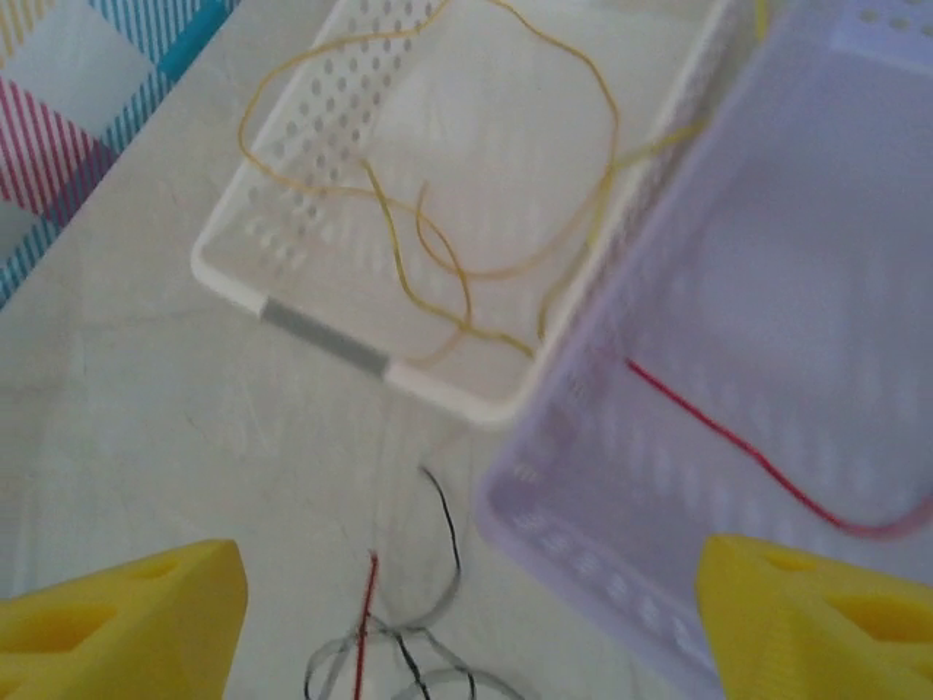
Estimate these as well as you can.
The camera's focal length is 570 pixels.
What's the forward offset of the white basket at x=232, y=269 from the fingertips along the tool axis (mm)? Digits only.

254

sideways offset the white basket at x=232, y=269 vs gripper
Answer in mm. Digits only. Use signs: + is right.

-136

